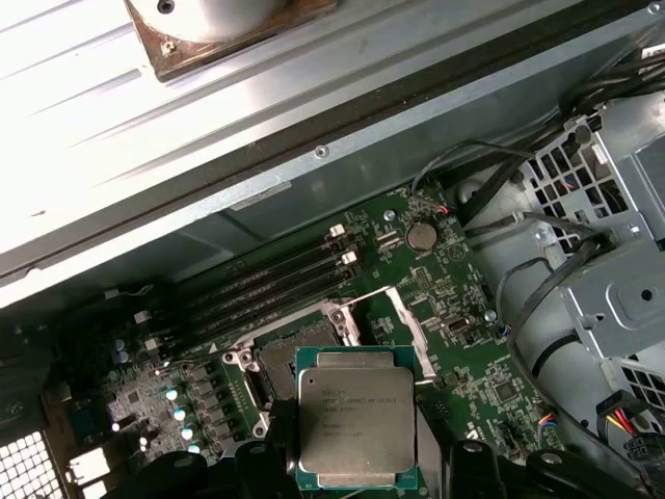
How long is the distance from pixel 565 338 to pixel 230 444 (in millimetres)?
249

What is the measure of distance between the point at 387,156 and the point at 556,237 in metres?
0.167

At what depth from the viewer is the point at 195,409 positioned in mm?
290

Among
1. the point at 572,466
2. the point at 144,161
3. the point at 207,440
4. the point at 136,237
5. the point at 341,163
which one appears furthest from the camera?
the point at 144,161

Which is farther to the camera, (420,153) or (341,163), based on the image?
(420,153)

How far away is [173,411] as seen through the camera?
0.951 ft

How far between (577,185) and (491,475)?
0.220 m

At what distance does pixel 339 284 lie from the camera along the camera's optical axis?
0.294 meters

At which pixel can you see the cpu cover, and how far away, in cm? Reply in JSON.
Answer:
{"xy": [404, 317], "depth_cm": 29.1}

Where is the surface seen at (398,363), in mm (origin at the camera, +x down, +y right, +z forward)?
(42, 26, 160)

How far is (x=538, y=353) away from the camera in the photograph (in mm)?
295

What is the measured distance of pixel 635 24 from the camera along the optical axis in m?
0.162

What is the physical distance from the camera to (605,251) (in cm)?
22.9

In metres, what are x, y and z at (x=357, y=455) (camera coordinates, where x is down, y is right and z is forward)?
(0.073, 0.009, 0.149)

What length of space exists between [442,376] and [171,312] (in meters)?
0.198

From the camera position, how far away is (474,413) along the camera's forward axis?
28.5 cm

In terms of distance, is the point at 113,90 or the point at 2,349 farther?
the point at 113,90

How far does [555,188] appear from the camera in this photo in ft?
0.913
